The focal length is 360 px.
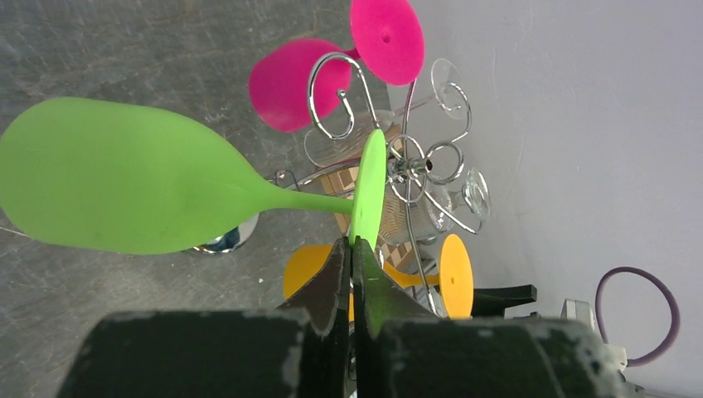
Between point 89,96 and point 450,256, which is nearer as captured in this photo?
point 450,256

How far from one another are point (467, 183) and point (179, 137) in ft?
0.905

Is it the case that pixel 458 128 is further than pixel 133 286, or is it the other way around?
pixel 458 128

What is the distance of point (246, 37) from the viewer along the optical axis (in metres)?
0.569

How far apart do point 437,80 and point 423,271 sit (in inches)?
6.95

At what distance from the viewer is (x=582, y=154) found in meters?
0.701

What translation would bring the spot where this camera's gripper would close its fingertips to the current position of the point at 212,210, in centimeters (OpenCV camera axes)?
(-6.1, -1.4, 0.6)

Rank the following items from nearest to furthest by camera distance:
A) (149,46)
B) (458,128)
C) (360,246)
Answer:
(360,246) < (149,46) < (458,128)

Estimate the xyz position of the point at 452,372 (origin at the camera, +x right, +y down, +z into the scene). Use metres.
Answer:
(0.008, 0.015, 0.030)

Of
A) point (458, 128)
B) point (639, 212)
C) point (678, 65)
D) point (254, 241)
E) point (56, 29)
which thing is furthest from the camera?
point (458, 128)

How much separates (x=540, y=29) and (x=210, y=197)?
29.83 inches

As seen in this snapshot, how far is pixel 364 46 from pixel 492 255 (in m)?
0.732

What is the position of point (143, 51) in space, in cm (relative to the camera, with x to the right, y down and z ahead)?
(-26.9, -18.7, 44.7)

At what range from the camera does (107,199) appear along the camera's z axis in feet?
0.465

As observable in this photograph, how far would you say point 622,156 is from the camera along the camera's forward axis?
66.5 centimetres

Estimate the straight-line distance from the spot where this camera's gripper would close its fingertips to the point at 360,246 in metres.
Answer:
0.020

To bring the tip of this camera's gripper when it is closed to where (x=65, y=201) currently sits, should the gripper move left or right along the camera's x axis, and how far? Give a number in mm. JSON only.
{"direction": "left", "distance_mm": 114}

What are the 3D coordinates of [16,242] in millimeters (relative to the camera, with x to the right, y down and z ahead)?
(-329, 40, 344)

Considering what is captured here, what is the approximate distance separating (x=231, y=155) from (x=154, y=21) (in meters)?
0.418

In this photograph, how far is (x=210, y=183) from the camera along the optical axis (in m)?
0.153

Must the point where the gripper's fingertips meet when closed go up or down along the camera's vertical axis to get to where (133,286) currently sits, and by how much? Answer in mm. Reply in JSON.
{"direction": "down", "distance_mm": 82}

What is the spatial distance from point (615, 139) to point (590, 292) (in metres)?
0.322

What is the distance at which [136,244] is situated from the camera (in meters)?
0.151

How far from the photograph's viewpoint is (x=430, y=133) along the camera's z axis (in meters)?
0.881

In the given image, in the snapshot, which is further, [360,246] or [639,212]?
[639,212]

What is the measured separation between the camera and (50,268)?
36.1 centimetres

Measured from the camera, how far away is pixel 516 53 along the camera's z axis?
0.726 metres
